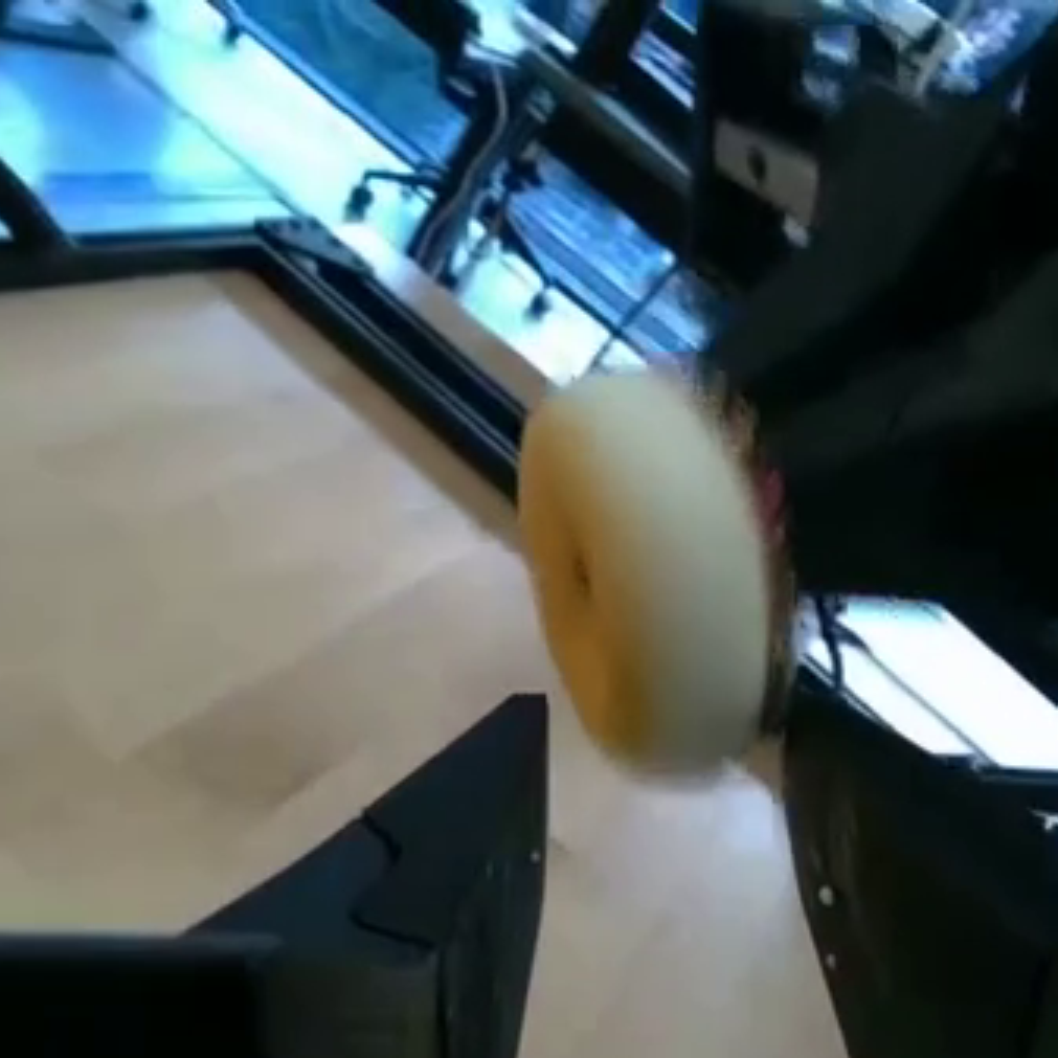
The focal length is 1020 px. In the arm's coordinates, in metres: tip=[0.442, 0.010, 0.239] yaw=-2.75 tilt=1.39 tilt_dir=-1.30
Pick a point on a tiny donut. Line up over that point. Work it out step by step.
Tiny donut: at (642, 519)
Spot straight below the gripper: below the picture
Error right in the picture: about -0.010 m
Error up in the picture: about 0.020 m
Picture right, in the arm's axes = (cos(yaw), sin(yaw)) = (cos(-2.75), sin(-2.75)) = (-0.924, -0.382)
Picture up, in the arm's axes = (-sin(yaw), cos(yaw)) = (0.382, -0.924)
Move = error right * picture right + error up * picture up = -0.010 * (-0.924, -0.382) + 0.020 * (0.382, -0.924) = (0.017, -0.015) m
Goal = tip + move = (0.442, 0.010) + (0.017, -0.015) = (0.459, -0.005) m
Distance to move = sqrt(0.017^2 + (-0.015)^2) = 0.023 m
Lined up already (within 0.02 m)? 0.023 >= 0.02, so no
